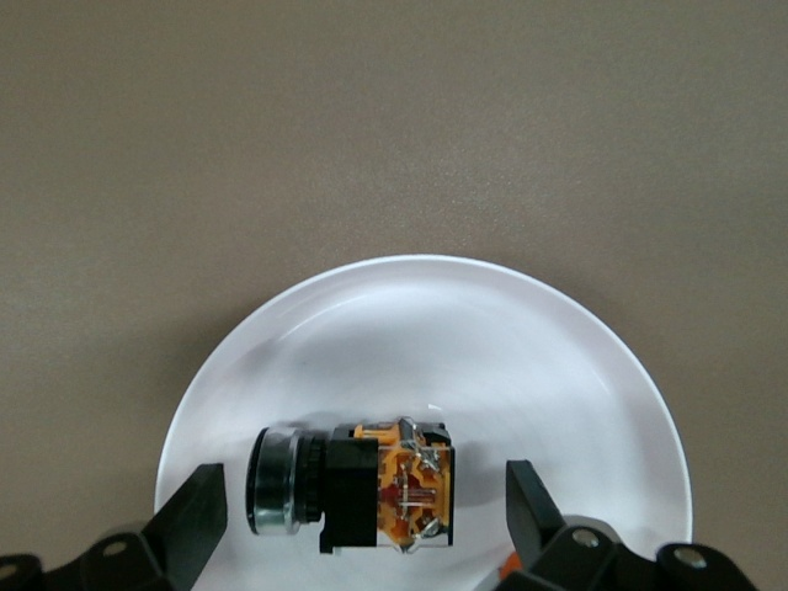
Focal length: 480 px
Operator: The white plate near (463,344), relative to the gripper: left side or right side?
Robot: right
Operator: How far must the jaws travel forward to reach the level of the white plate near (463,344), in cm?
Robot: 1.6
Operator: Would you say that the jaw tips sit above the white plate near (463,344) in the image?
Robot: no
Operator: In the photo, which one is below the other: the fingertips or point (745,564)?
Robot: point (745,564)
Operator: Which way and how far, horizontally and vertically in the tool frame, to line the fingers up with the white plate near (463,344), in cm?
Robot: 3.5 right; 4.1 up
